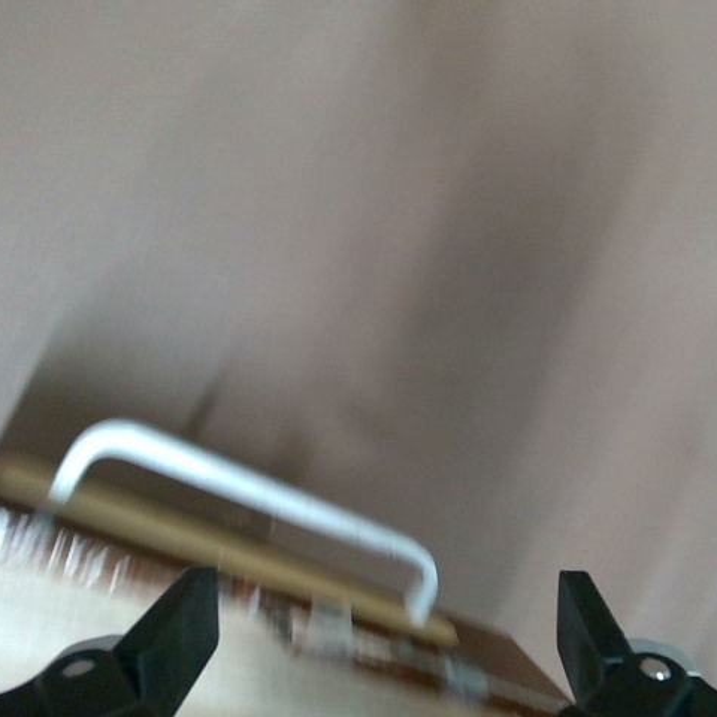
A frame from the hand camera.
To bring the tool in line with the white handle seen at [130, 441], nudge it left.
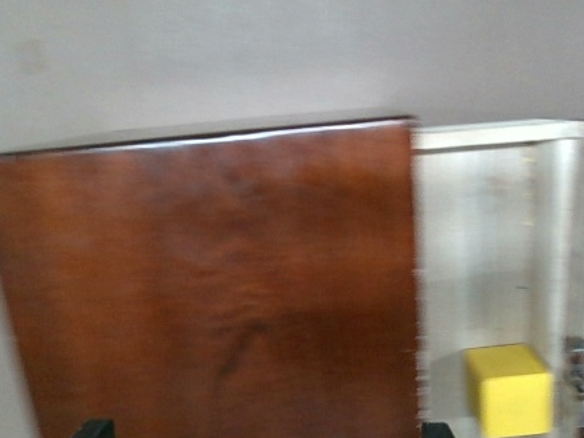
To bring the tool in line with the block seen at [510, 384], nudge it right.
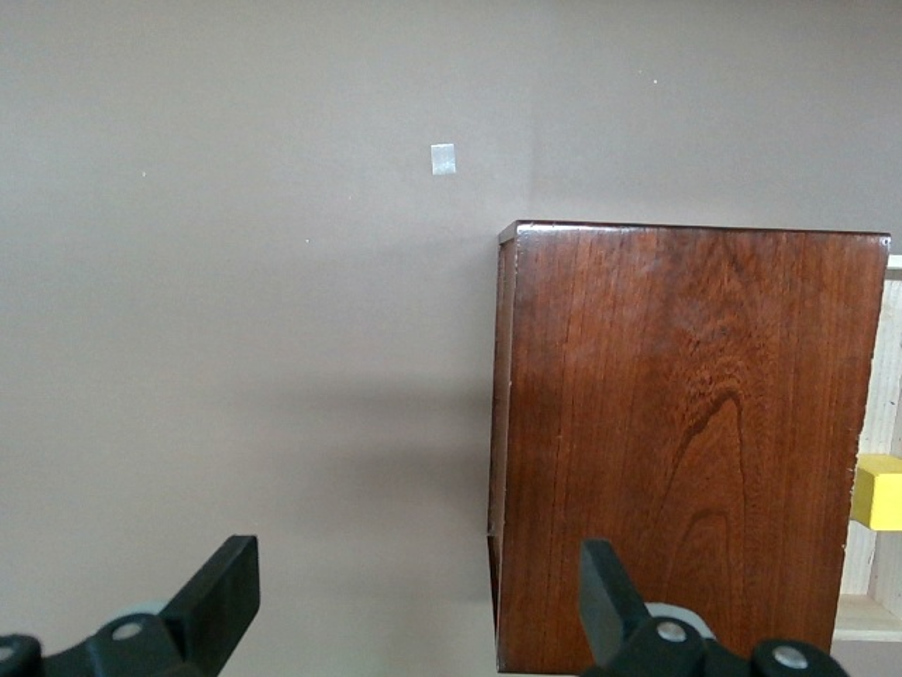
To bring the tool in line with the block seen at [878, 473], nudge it right.
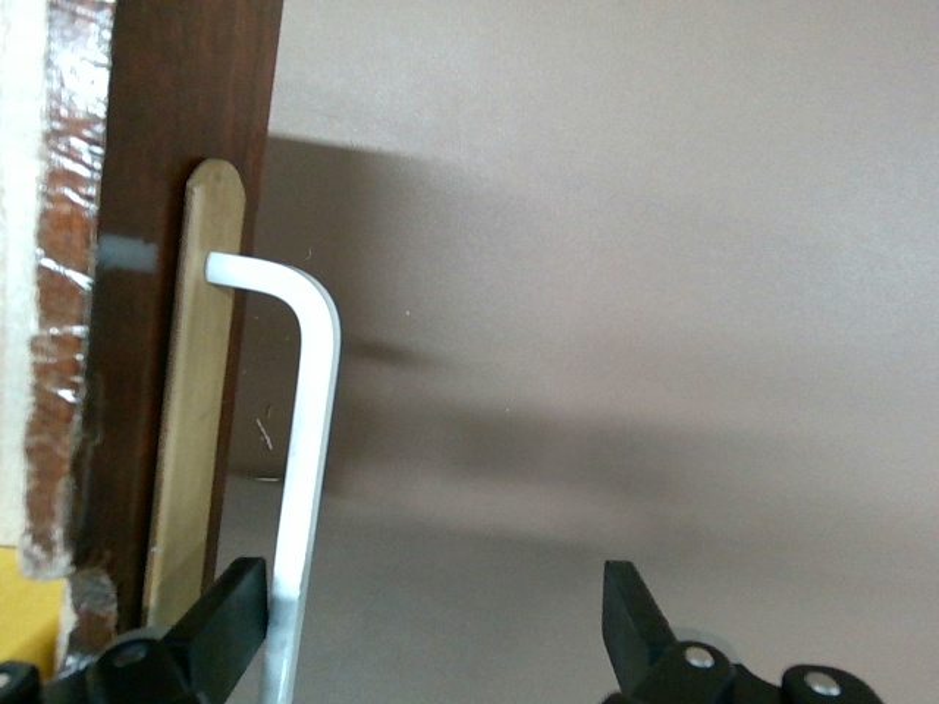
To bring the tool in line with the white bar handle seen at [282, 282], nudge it left.
